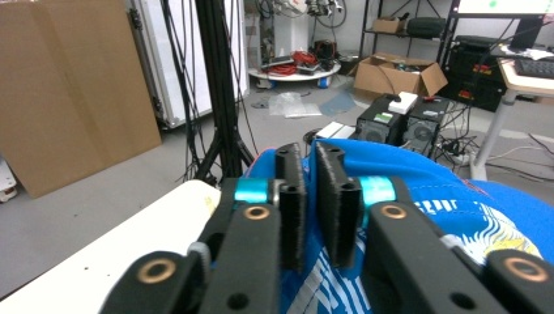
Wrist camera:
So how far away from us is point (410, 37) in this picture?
Approximately 2.51 meters

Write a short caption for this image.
Gripper over blue fabric in a workshop

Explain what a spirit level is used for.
A spirit level is used to check whether a surface is perfectly horizontal or vertical.

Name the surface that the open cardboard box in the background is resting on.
The grey floor

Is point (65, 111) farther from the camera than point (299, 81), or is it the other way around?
Point (299, 81)

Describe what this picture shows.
A black two-fingered gripper is held over bright blue printed fabric beside a white surface, in a cluttered workspace with cardboard, cables and electronic equipment.

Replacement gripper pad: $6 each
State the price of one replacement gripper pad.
$6

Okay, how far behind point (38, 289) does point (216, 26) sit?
Approximately 0.69 meters

